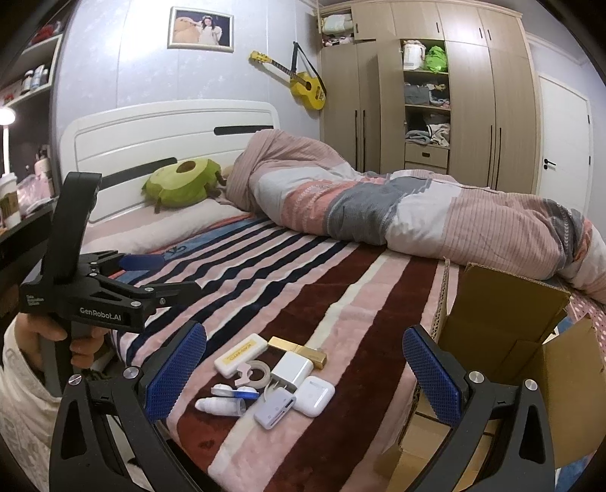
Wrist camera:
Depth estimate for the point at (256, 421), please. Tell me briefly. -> Looking through the camera, the point at (256, 421) is about 0.229 meters away.
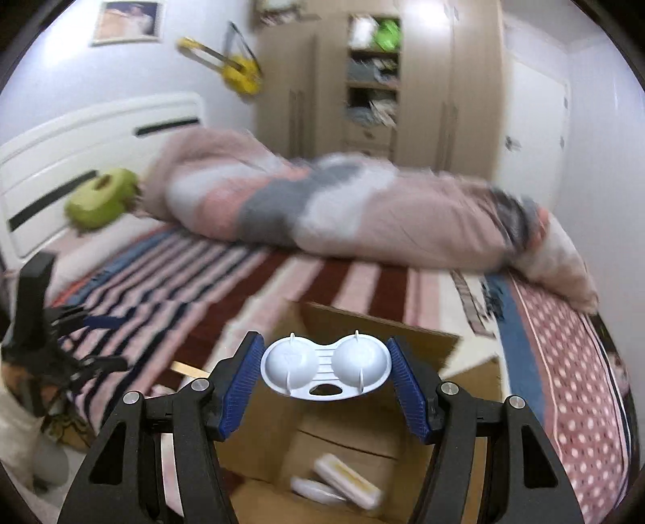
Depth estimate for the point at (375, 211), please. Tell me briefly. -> Looking through the camera, the point at (375, 211) is about 0.570 meters away.
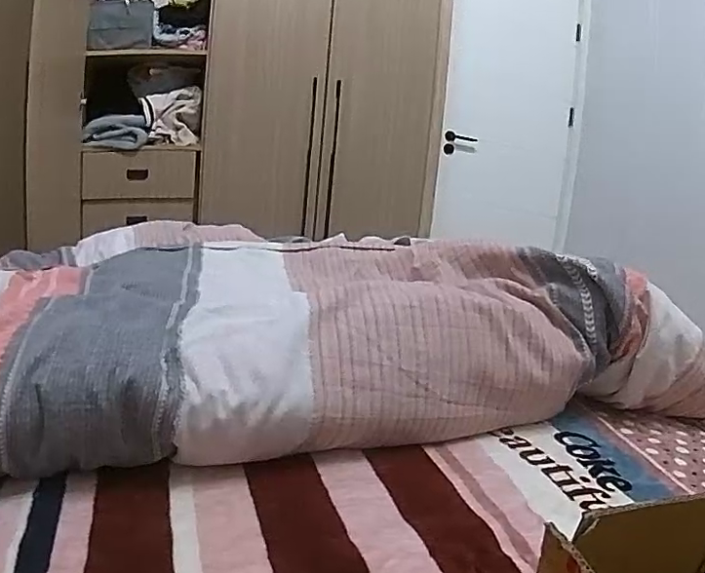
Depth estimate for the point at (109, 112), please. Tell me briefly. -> Looking through the camera, the point at (109, 112) is about 2.003 meters away.
